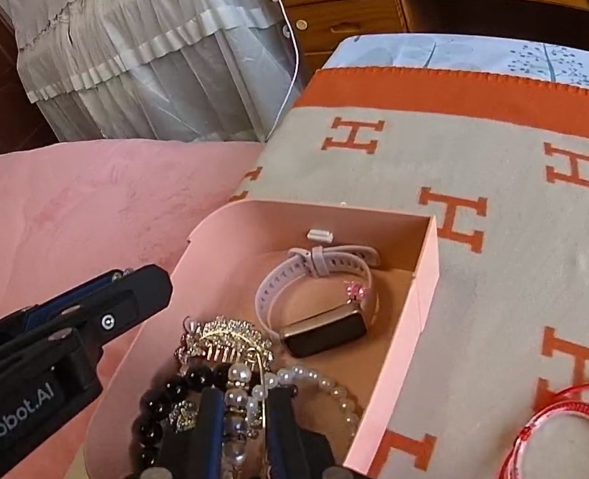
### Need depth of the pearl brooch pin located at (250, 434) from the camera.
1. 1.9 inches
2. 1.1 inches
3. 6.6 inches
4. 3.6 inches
3.

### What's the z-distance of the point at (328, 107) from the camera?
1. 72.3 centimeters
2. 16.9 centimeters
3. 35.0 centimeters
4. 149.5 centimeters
3.

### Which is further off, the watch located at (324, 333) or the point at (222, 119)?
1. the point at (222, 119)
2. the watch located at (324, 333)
1.

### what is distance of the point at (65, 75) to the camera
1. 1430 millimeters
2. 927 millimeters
1.

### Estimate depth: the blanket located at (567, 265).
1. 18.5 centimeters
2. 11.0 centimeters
1.

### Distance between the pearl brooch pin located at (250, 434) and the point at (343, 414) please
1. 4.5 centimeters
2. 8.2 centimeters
1.

